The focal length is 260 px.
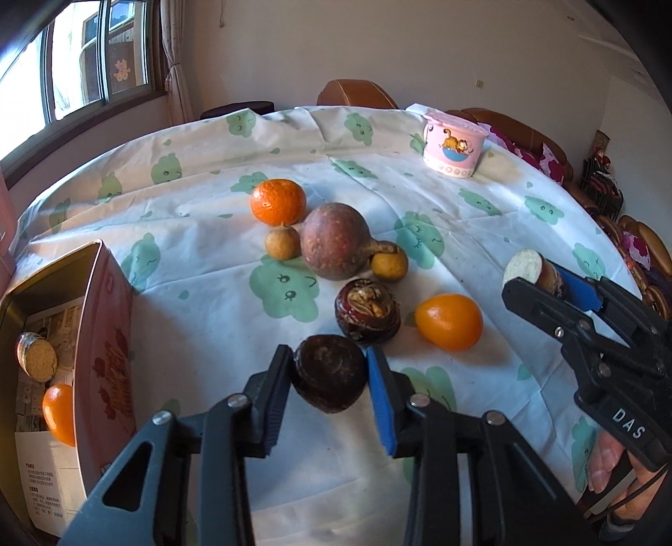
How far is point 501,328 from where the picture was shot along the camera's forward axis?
0.487ft

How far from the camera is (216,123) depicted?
281 millimetres

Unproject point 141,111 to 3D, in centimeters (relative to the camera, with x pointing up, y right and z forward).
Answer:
(124.7, -132.4, 112.1)

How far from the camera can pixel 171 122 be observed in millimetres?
1506

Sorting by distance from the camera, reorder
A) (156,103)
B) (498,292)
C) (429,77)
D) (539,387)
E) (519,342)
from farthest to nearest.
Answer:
(429,77) → (156,103) → (498,292) → (519,342) → (539,387)

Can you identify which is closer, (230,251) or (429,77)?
(230,251)

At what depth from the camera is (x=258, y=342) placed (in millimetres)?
137

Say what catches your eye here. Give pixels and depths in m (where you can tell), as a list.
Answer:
- kumquat [59,414]
- tablecloth [482,235]: 0.224 m
- dark water chestnut [328,378]
- open pink tin [107,357]

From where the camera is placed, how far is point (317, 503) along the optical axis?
0.083 metres

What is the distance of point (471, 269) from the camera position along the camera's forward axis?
0.611 feet

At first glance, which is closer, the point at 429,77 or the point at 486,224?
the point at 486,224

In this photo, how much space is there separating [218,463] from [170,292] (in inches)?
5.49

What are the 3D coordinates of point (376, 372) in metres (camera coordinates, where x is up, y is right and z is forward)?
(-0.033, 0.019, 0.096)

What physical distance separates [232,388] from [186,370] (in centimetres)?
3.0

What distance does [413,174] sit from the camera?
11.98 inches

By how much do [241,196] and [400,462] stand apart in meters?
0.254

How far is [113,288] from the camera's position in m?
0.123

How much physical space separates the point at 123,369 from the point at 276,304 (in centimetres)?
10.5
